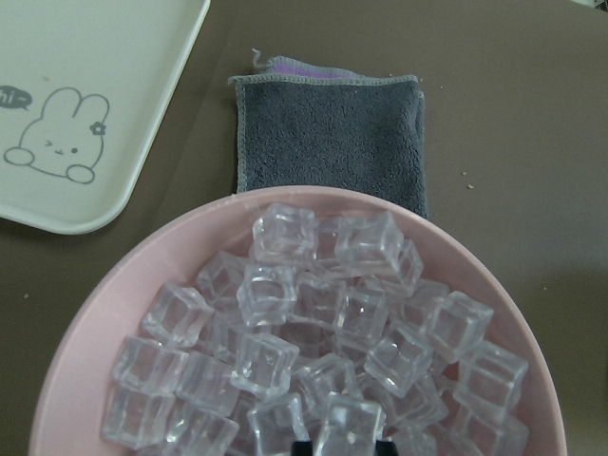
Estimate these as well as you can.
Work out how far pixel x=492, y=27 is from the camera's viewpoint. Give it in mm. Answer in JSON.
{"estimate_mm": 345}
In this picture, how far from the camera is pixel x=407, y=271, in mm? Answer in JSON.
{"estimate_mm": 199}
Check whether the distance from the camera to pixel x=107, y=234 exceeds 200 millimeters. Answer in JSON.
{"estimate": true}
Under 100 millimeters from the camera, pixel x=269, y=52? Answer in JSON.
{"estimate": false}
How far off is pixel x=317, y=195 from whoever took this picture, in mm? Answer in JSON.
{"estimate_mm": 190}
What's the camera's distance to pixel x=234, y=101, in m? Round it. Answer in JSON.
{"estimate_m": 0.31}
